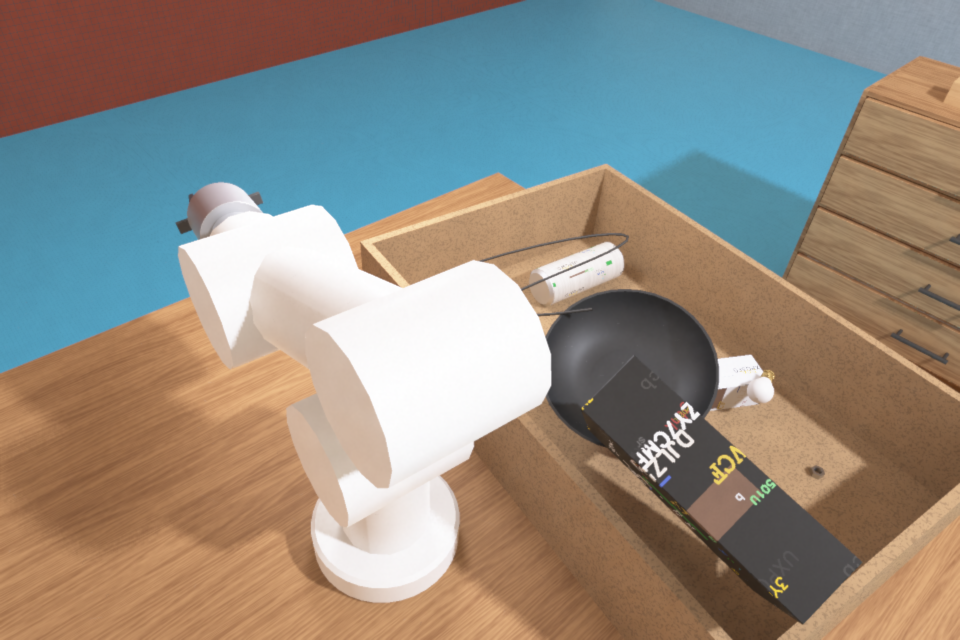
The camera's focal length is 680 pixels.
Please estimate how far the can at pixel (x=577, y=276) lies from the bulb at pixel (x=761, y=388). Measure in inches. Just the number.
10.9
I need to know: is the bulb at pixel (x=761, y=388) nearer the camera than the can at pixel (x=577, y=276) is? Return a boolean.
true
Quick one: depth of the box at pixel (x=718, y=492), in inches? Just the number.
18.6
What's the depth to point (x=638, y=559), in inches? Just the number.
21.2
Point (x=558, y=279) vs the bowl at pixel (x=621, y=336), which is nearer the lens?
bowl at pixel (x=621, y=336)
In this picture, how far from the camera is point (x=233, y=166), in inches? Just the number.
92.8
Which object has the greater depth, point (x=475, y=259) or point (x=176, y=278)?
point (x=176, y=278)
Depth to point (x=78, y=19), please. Measure in inches. Just the number.
94.7
